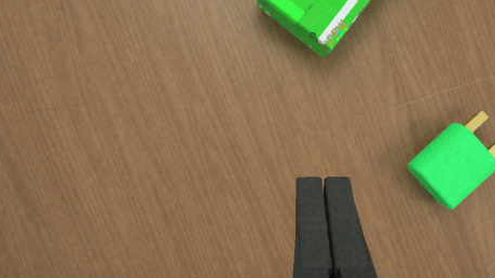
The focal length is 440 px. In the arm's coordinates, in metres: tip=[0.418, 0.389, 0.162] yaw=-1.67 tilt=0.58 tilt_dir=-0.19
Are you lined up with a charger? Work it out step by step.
Charger: pixel (456, 162)
Where the gripper would land: (283, 153)
Error right in the picture ~ 0.106 m
Error up in the picture ~ -0.006 m
Picture right, in the arm's axes = (cos(yaw), sin(yaw)) = (cos(-1.67), sin(-1.67)) = (-0.099, -0.995)
Picture up, in the arm's axes = (-sin(yaw), cos(yaw)) = (0.995, -0.099)
Move = error right * picture right + error up * picture up = 0.106 * (-0.099, -0.995) + (-0.006) * (0.995, -0.099) = (-0.016, -0.105) m
Target = tip + move = (0.418, 0.389) + (-0.016, -0.105) = (0.402, 0.284) m
Length of the move = sqrt((-0.016)**2 + (-0.105)**2) = 0.106 m
Lined up (within 0.02 m)? 0.106 >= 0.02, so no
